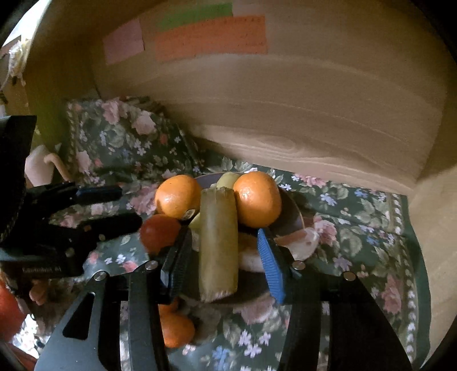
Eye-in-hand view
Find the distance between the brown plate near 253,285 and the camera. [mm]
161 mm from the camera.
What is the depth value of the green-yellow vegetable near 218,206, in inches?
It's roughly 6.5 in from the lens.
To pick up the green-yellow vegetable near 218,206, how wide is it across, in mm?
That'd be about 34 mm.
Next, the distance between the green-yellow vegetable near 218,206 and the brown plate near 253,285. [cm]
Straight line: 9.0 cm.
